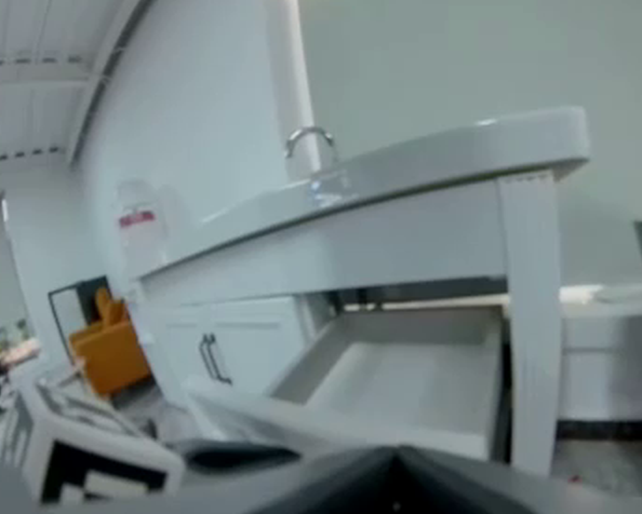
what is distance of pixel (x=207, y=136) to the camera
Reply in plain English. About 51.5 inches.
How much distance lies between pixel (x=207, y=136) and pixel (x=512, y=284), point to point? Reply in plain English. It's about 55.9 inches.
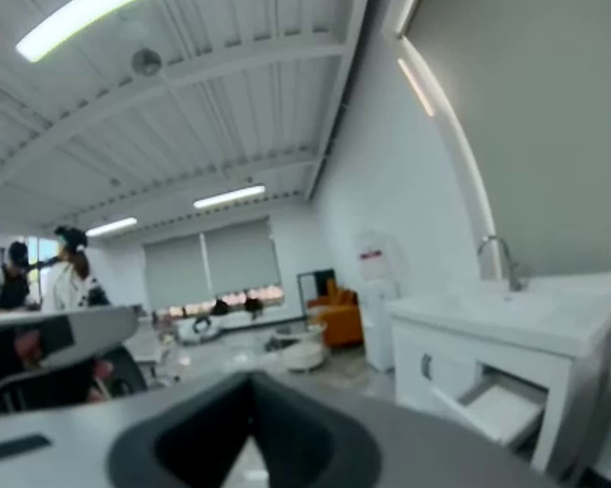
what is distance of pixel (x=440, y=179) to the camera
Reply in plain English. About 53.0 inches.
How much distance lies between pixel (x=325, y=236) and pixel (x=263, y=334), point to point? Reply in plain English. It's about 92.4 inches.
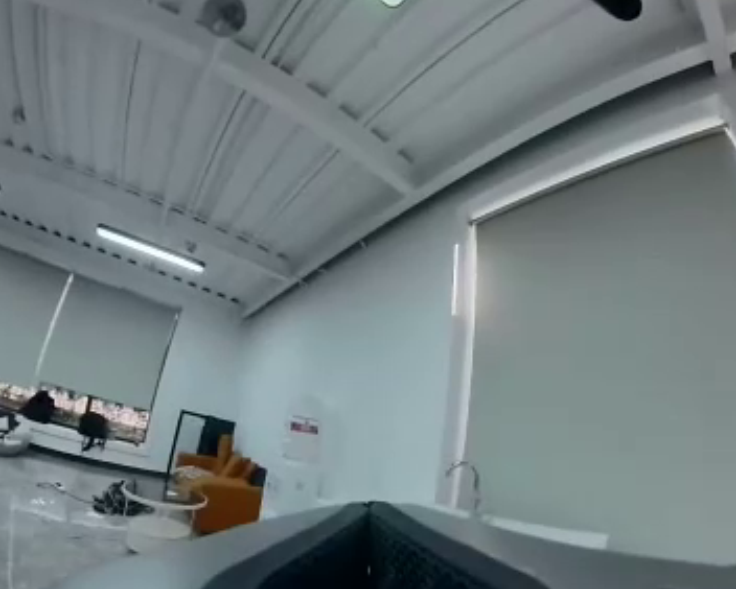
what is distance of pixel (x=396, y=99) to the camera
Reply in plain English. About 69.7 inches.
How much distance lies between pixel (x=205, y=207) and pixel (x=569, y=331), point to point? Reply in plain English. It's about 120.8 inches.
